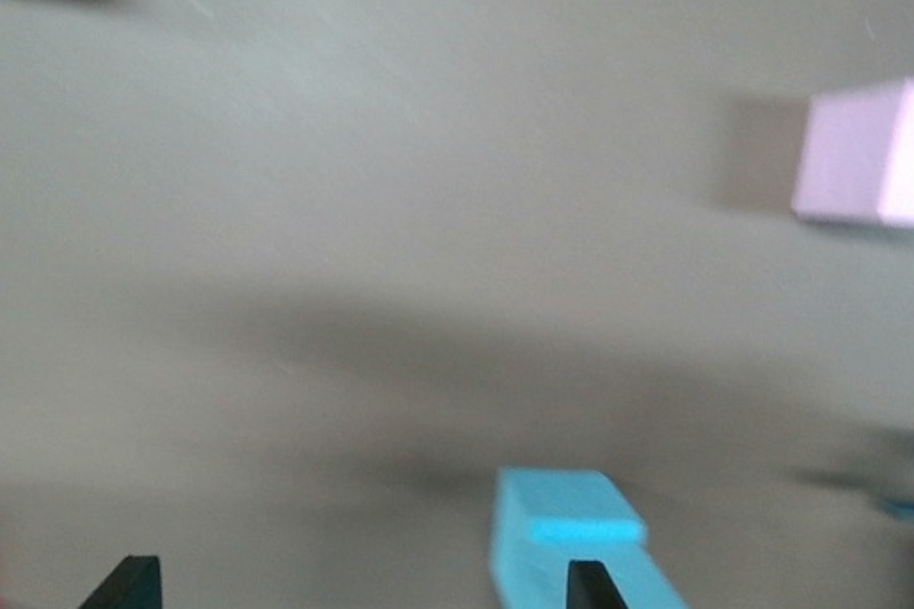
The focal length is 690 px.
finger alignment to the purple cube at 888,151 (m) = 0.219 right and 0.121 up
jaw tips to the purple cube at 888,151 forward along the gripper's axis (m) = 0.145
